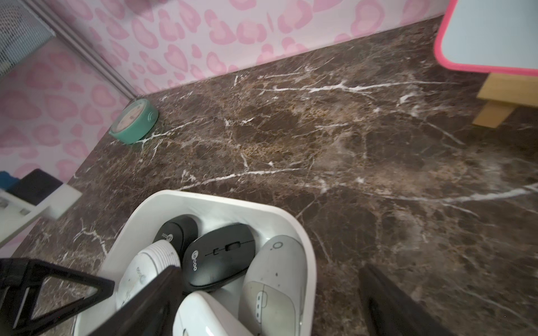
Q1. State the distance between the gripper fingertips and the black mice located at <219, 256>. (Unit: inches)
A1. 5.6in.

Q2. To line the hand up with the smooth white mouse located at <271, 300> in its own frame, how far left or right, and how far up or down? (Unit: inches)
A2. Right by 0.1in, down by 2.9in.

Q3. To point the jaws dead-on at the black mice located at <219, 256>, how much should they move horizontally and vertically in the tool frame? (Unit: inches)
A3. Left by 2.2in, down by 3.7in.

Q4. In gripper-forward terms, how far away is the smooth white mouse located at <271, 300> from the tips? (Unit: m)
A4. 0.032m.

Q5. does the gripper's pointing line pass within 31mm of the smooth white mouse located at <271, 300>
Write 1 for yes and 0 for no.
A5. 0

